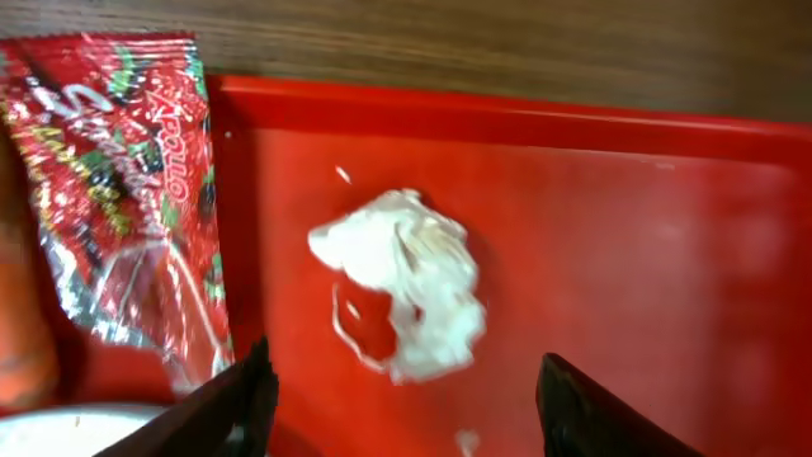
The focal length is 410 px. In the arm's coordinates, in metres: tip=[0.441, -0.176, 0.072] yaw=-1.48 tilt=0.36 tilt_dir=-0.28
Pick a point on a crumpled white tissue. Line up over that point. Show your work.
Crumpled white tissue: pixel (406, 279)
Where the gripper would land: (383, 299)
Error right in the image ≈ 0.008 m
Error up in the image ≈ 0.010 m
Image right, in the arm's axes = (cos(yaw), sin(yaw)) = (cos(-1.48), sin(-1.48)) = (0.091, -0.996)
Image up, in the arm's axes = (-sin(yaw), cos(yaw)) = (0.996, 0.091)
Move = error right · image right + error up · image up = 0.008 · (0.091, -0.996) + 0.010 · (0.996, 0.091) = (0.011, -0.007) m
New position = tip + move = (0.441, -0.176) + (0.011, -0.007) = (0.452, -0.183) m
Length of the move = √(0.011² + (-0.007)²) = 0.013 m
Already lined up (within 0.02 m)? 0.013 < 0.02, so yes
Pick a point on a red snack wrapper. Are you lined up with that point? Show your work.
Red snack wrapper: pixel (121, 191)
Where the gripper would land: (383, 299)
Error right in the image ≈ -0.086 m
Error up in the image ≈ 0.040 m
Image right, in the arm's axes = (cos(yaw), sin(yaw)) = (cos(-1.48), sin(-1.48)) = (0.091, -0.996)
Image up, in the arm's axes = (-sin(yaw), cos(yaw)) = (0.996, 0.091)
Move = error right · image right + error up · image up = -0.086 · (0.091, -0.996) + 0.040 · (0.996, 0.091) = (0.032, 0.089) m
New position = tip + move = (0.441, -0.176) + (0.032, 0.089) = (0.473, -0.087) m
Length of the move = √(0.032² + 0.089²) = 0.095 m
Lined up (within 0.02 m)? 0.095 ≥ 0.02, so no
